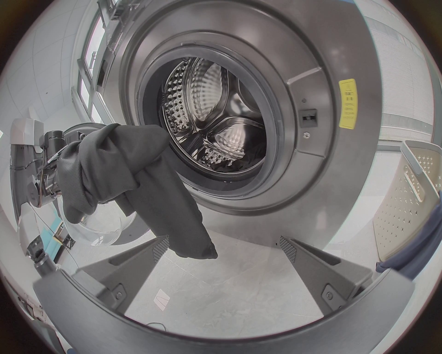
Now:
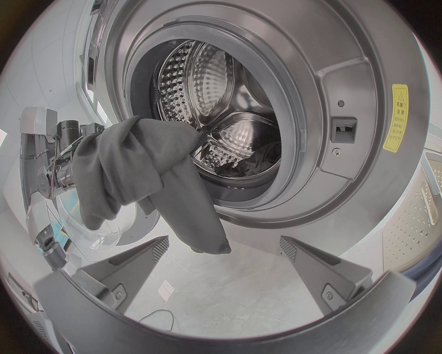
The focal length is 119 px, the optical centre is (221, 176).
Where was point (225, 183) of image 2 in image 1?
[221, 177]
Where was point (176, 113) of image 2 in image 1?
[175, 118]
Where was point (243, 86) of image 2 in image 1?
[236, 94]
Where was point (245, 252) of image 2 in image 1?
[242, 248]
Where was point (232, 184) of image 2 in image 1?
[227, 178]
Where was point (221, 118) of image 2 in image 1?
[216, 123]
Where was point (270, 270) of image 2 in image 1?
[267, 263]
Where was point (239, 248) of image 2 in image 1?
[235, 244]
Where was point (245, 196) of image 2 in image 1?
[239, 186]
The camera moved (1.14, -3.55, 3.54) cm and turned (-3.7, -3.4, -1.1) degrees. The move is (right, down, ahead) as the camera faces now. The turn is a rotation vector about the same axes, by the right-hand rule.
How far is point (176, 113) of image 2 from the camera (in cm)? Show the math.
Same point in image 1: (175, 118)
Lens distortion: too large to triangulate
Depth by eye ~ 42.1 cm
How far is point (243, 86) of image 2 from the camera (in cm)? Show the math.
Same point in image 1: (236, 94)
Lens distortion: too large to triangulate
Depth by eye ~ 29.8 cm
